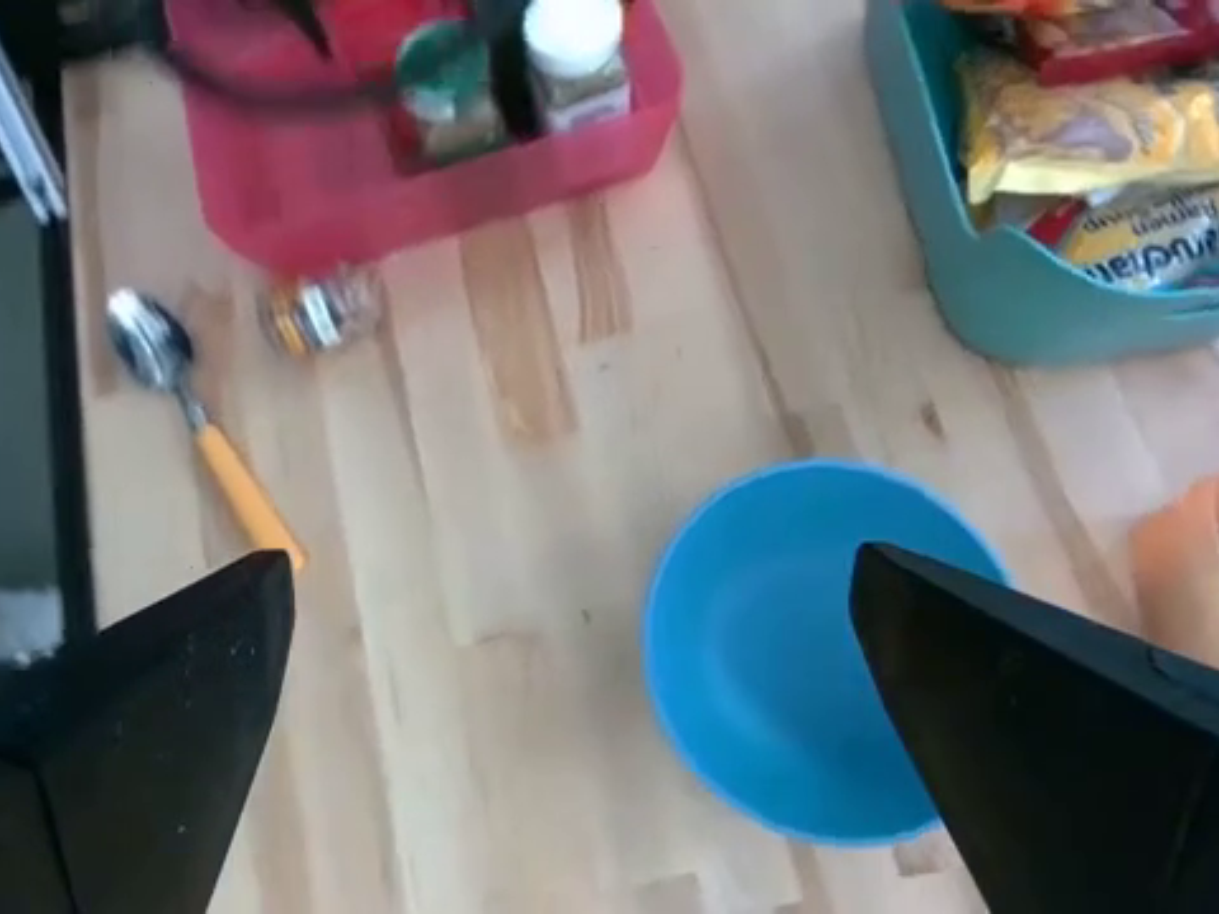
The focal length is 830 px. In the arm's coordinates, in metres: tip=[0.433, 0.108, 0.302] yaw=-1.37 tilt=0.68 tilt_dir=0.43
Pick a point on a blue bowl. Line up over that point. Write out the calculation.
Blue bowl: pixel (786, 646)
Spot straight below the gripper: (649, 670)
Gap right in the image ≈ 0.062 m
Gap up in the image ≈ 0.013 m
Image right, in the arm's axes = (cos(yaw), sin(yaw)) = (cos(-1.37), sin(-1.37)) = (0.199, -0.980)
Image up, in the arm's axes = (-sin(yaw), cos(yaw)) = (0.980, 0.199)
Move = gap right · image right + gap up · image up = 0.062 · (0.199, -0.980) + 0.013 · (0.980, 0.199) = (0.025, -0.058) m
Goal = tip + move = (0.433, 0.108) + (0.025, -0.058) = (0.458, 0.050) m
Length of the move = √(0.025² + (-0.058)²) = 0.063 m
Lined up before moving (within 0.02 m)? 0.063 ≥ 0.02, so no
